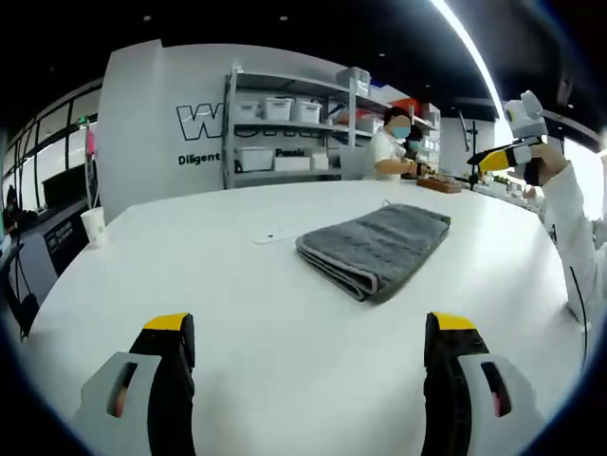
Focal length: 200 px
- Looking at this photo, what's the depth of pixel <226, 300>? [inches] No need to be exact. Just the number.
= 8
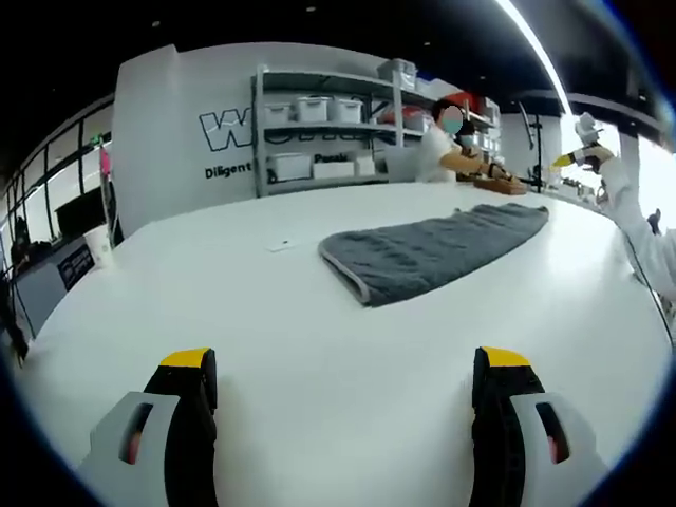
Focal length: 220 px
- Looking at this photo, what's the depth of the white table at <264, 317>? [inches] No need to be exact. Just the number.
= 7
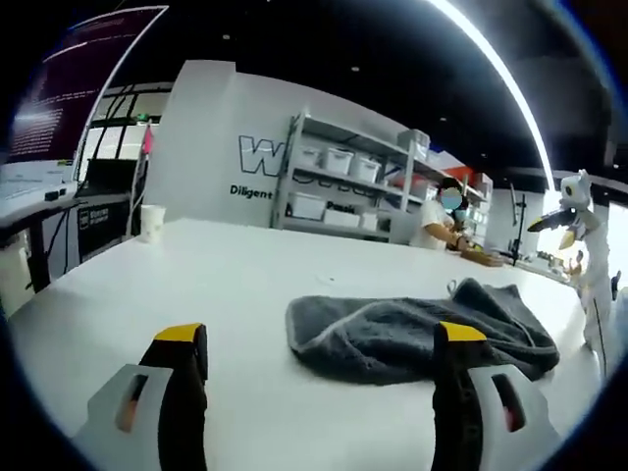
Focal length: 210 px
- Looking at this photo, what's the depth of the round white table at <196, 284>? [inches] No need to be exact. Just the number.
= 11
